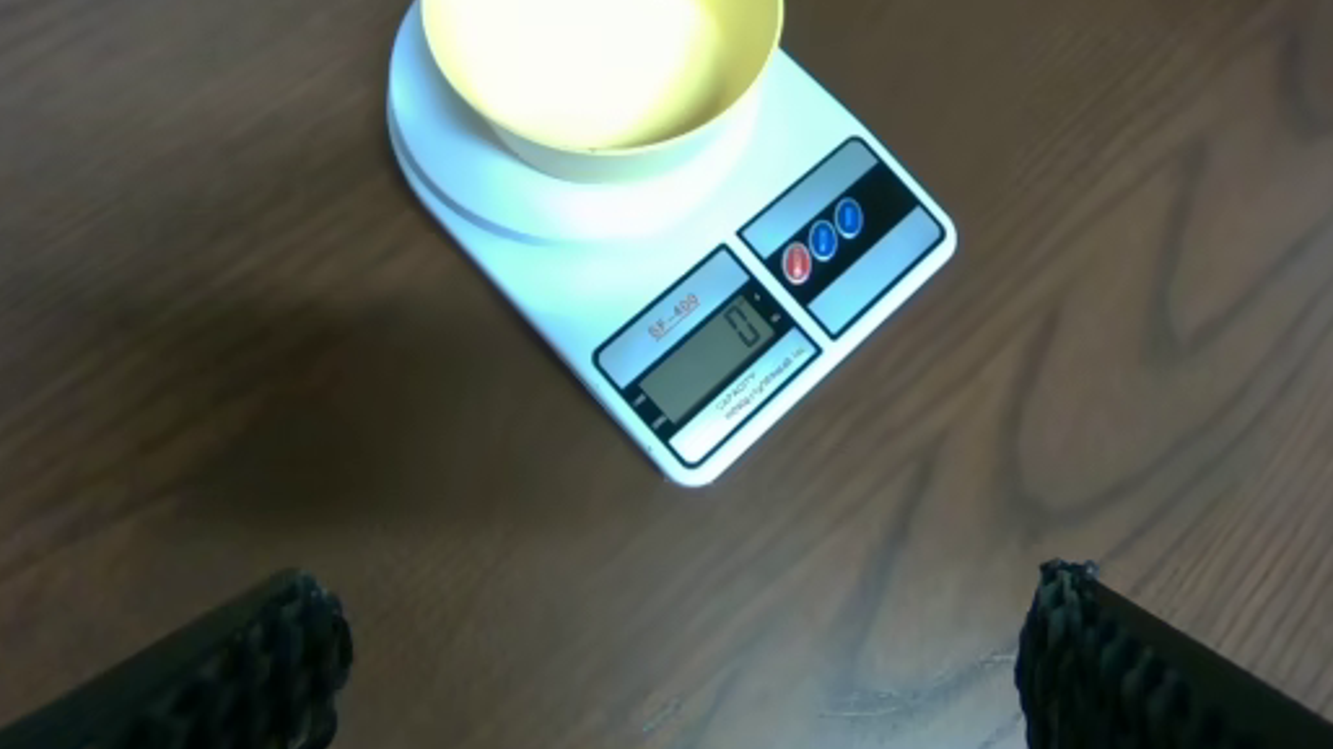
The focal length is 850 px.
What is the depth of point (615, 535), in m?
0.31
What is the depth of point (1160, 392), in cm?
34.3
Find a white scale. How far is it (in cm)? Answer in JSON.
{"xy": [704, 278], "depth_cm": 31.7}
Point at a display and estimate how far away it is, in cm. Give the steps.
Location: (732, 335)
Endpoints: (657, 403), (758, 313)
Apparent size = sqrt((758 - 657)^2 + (403 - 313)^2) = 135 px
True size ≈ 5.1 cm
Distance from the camera = focal length * true size / apparent size = 850 * 5.1 / 135 = 32.1 cm
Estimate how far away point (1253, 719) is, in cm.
6.4
